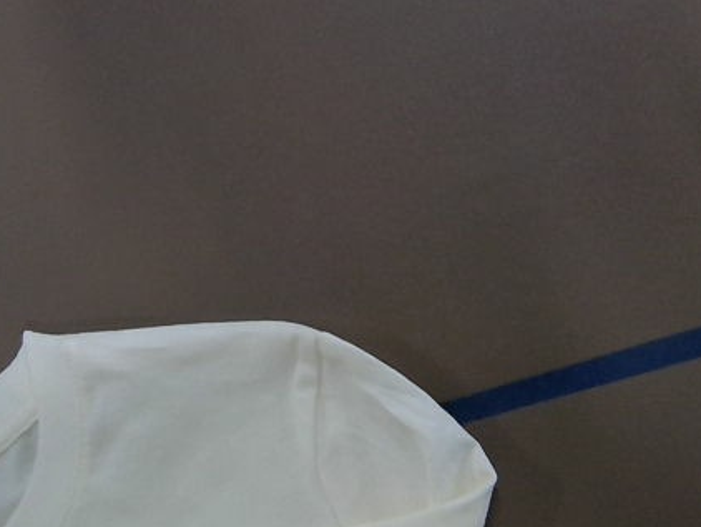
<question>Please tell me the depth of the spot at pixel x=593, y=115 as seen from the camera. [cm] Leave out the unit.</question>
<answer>27.6</answer>
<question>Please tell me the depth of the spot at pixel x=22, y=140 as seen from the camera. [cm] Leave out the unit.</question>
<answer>33.1</answer>
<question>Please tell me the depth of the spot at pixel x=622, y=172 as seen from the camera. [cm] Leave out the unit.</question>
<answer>27.5</answer>
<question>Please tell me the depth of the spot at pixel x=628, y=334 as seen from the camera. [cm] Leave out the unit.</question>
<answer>27.7</answer>
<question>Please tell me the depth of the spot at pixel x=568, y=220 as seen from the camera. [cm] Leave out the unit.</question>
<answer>28.0</answer>
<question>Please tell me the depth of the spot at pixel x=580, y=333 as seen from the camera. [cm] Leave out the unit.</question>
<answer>28.0</answer>
